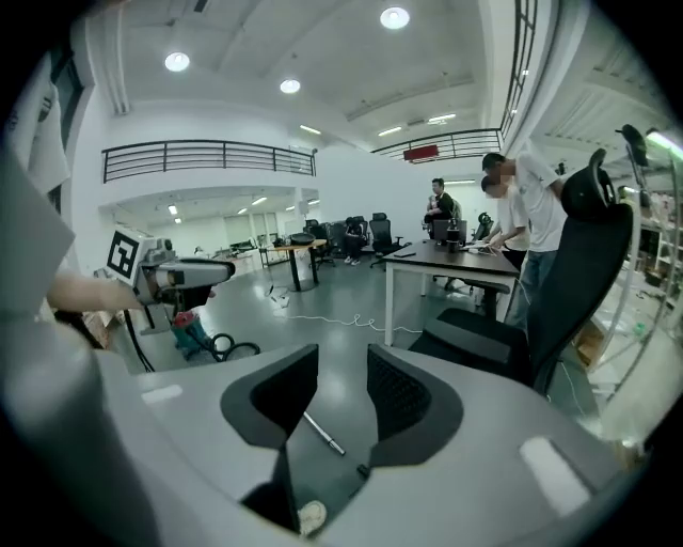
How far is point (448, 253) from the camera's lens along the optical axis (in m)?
1.004

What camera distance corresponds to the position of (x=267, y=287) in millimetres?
2772

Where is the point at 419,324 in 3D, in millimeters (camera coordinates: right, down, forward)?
(745, 526, 1415)

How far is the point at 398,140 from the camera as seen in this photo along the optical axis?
6.335 meters

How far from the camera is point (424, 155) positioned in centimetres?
396.3

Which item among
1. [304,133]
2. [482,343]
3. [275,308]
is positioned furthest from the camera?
[304,133]

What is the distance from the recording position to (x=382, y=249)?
309.9 centimetres

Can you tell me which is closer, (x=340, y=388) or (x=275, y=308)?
(x=340, y=388)

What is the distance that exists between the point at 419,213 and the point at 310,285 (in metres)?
2.871

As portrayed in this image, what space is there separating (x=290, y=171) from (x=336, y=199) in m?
1.697

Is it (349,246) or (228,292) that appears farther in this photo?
(349,246)

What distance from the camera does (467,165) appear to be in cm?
328.7

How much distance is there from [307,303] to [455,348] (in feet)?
6.239

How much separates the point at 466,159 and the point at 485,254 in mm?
4464

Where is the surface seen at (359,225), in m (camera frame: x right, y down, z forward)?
(0.398, -1.015, 3.690)

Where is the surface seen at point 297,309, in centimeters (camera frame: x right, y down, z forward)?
(-55.4, 49.4, 192.3)

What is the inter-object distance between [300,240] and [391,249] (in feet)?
5.706

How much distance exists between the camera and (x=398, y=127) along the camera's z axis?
558.4 cm

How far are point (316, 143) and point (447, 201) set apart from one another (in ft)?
22.305

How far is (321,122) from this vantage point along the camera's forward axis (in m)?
5.003

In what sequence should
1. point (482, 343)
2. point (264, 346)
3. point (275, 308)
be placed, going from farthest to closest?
point (275, 308), point (264, 346), point (482, 343)

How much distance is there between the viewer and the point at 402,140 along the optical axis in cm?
621.9

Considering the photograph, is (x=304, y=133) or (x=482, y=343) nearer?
(x=482, y=343)
